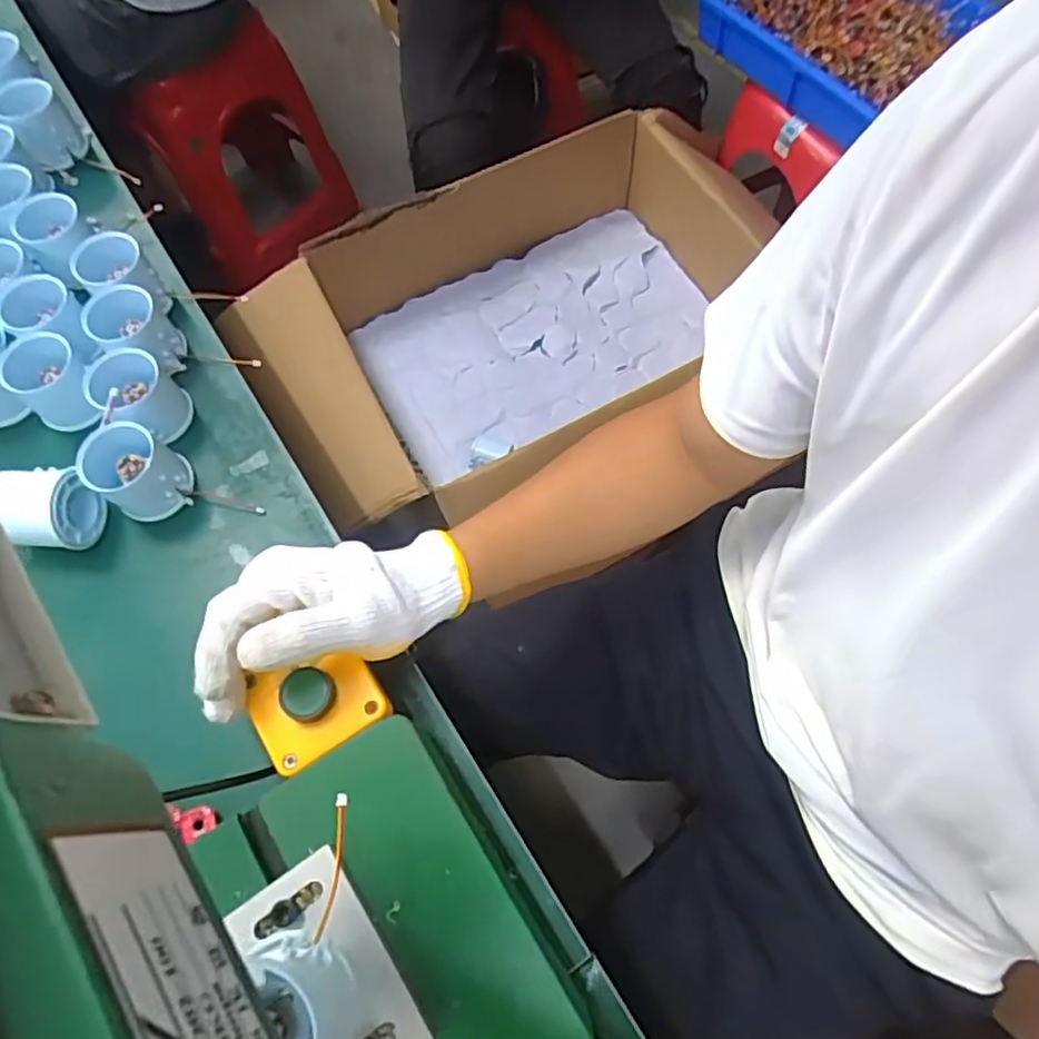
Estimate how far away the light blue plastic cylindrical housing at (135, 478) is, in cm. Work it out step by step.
Edge pixels: (91, 432), (191, 505)
Physical size ≈ 8.5 cm
Size in pixels = √((191 − 91)² + (505 − 432)²) = 124 px
Focal length ≈ 680 px
Distance = focal length × physical size / size in pixels = 680 × 8.5 / 124 = 46.6 cm
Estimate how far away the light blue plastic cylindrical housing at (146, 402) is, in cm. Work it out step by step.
Edge pixels: (98, 358), (182, 436)
Physical size ≈ 8.3 cm
Size in pixels = √((182 − 98)² + (436 − 358)²) = 115 px
Distance = focal length × physical size / size in pixels = 680 × 8.3 / 115 = 49.1 cm
